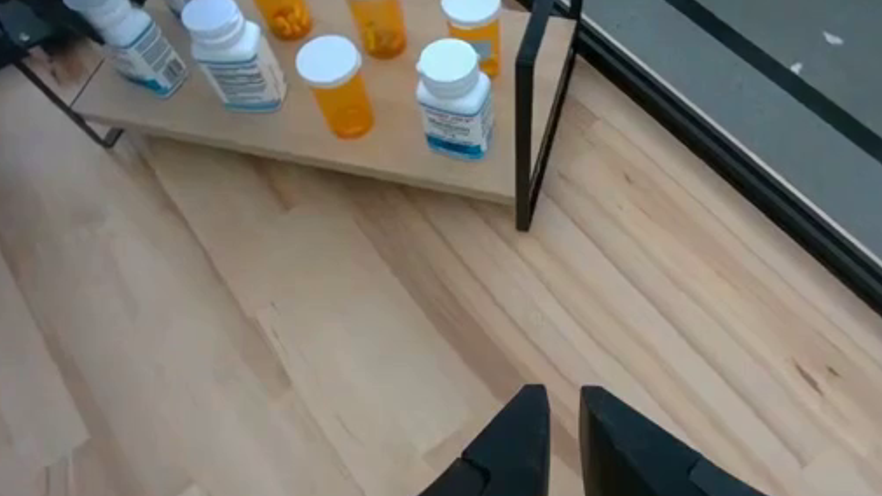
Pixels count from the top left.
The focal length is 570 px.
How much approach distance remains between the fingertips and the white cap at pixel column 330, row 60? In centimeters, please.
about 34.8cm
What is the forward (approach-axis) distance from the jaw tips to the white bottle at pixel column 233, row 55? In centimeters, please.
about 36.0cm
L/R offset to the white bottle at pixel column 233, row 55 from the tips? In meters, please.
0.219m left
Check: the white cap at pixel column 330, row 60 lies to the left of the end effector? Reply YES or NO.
YES
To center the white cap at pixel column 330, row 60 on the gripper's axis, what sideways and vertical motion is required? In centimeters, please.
14.2cm left; 7.9cm up
